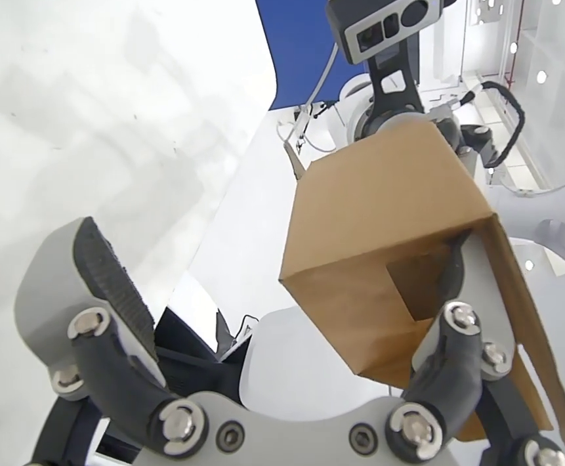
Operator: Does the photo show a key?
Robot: No.
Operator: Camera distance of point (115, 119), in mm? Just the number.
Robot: 250
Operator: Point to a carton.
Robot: (384, 220)
